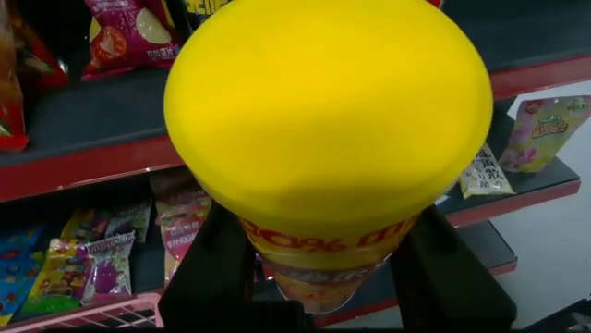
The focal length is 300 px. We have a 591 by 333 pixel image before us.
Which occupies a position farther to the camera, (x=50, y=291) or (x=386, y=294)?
(x=386, y=294)

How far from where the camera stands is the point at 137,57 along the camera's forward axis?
44.9 cm

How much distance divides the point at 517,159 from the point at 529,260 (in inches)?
24.58

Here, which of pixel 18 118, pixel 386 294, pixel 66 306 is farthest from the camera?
pixel 386 294

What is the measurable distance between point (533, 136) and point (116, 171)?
2.984ft

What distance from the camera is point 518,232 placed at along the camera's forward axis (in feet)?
4.058

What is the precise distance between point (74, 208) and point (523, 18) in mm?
1088

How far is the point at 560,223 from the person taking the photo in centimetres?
127.5

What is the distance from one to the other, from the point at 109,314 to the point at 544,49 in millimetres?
939

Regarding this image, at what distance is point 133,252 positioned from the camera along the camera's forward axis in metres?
0.707

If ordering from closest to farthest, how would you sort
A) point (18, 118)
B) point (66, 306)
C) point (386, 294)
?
point (18, 118) < point (66, 306) < point (386, 294)

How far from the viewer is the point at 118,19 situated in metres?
0.420

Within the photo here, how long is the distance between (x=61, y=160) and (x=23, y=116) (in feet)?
0.422

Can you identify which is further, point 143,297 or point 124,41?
point 143,297

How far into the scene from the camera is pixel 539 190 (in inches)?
31.00

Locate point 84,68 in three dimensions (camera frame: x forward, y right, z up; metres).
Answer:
(0.458, -0.328, 0.164)

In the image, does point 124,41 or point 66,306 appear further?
point 66,306

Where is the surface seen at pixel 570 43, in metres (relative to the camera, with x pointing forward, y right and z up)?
(0.439, 0.404, 0.195)

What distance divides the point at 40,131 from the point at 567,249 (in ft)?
5.521

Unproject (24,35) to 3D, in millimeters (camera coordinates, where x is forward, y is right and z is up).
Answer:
(437, -401, 206)

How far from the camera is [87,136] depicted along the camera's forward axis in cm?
35.9

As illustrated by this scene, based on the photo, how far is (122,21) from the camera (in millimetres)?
422

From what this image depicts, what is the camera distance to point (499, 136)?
2.928 feet
